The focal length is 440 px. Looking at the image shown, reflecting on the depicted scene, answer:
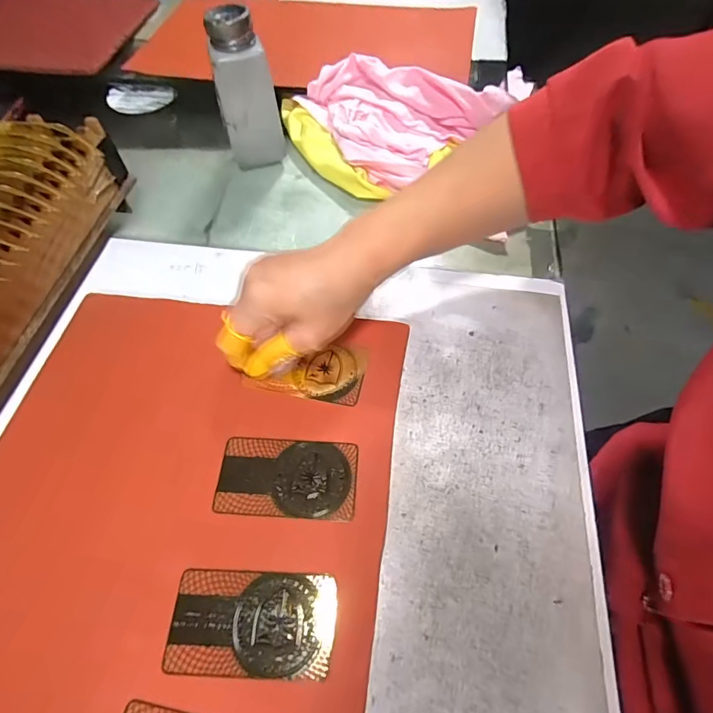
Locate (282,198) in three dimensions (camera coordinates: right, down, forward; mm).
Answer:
(-74, -157, 441)

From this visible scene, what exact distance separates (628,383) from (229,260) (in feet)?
4.234

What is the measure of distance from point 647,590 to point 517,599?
0.117m

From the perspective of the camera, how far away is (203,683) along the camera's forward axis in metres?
0.221

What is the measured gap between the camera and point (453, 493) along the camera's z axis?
0.911 feet

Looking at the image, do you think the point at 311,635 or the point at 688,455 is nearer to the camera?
the point at 688,455

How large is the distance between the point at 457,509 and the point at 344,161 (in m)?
0.335

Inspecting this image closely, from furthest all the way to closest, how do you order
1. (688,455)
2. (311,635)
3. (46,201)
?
(46,201) → (311,635) → (688,455)

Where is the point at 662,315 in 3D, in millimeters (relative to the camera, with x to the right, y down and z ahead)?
(830, -111, 1199)

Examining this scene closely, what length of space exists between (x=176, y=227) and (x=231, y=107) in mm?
122

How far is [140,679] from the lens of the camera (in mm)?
223

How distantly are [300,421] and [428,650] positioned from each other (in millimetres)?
149

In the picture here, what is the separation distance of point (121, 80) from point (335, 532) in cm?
57.1

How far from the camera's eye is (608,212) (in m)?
0.309

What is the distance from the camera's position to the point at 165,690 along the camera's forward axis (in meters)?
0.221

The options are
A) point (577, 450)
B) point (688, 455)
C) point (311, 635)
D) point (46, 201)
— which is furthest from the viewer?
point (46, 201)

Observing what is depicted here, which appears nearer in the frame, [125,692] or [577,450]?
[125,692]

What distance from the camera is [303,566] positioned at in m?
0.249

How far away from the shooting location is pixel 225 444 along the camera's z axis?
11.46 inches

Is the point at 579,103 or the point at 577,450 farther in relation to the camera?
the point at 577,450

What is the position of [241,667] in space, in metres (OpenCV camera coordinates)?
(-0.058, 0.158, 0.225)

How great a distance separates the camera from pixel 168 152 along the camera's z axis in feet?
1.617

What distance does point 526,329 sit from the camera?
34.1 cm
